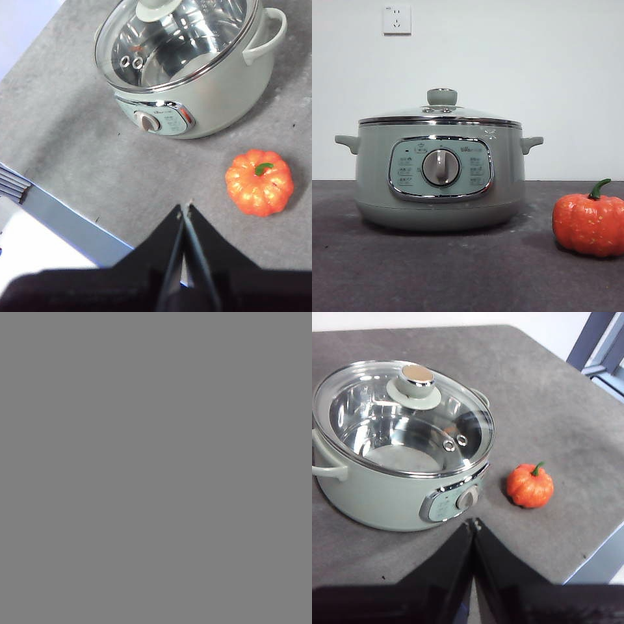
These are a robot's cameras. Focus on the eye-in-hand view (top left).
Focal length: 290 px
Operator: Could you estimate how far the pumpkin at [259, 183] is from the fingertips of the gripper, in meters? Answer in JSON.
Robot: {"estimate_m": 0.224}
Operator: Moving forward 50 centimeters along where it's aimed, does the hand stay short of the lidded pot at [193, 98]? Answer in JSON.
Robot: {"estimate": false}
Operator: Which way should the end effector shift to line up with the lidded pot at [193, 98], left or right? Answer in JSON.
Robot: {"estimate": "right"}
